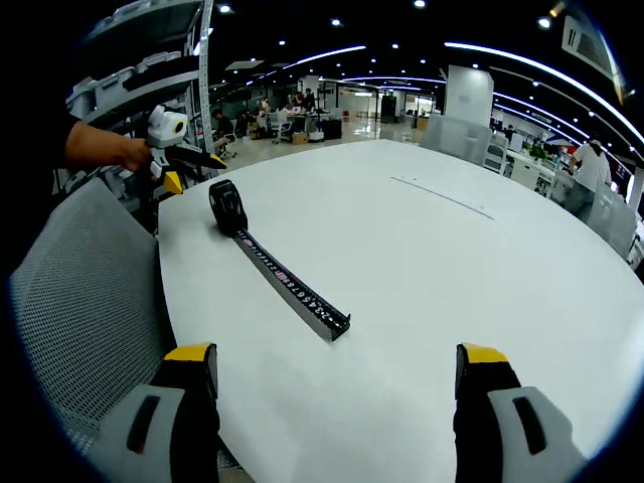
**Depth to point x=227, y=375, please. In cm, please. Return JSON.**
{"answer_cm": 16.0}

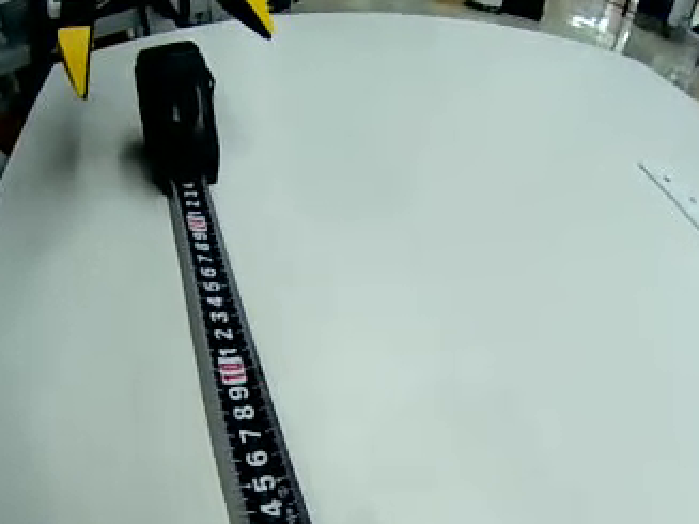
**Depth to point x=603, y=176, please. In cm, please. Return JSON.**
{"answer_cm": 36.8}

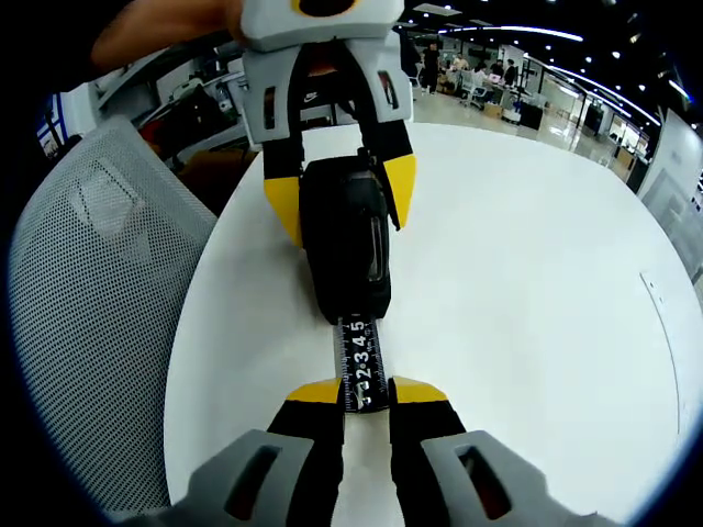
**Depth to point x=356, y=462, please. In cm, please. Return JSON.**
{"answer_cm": 9.7}

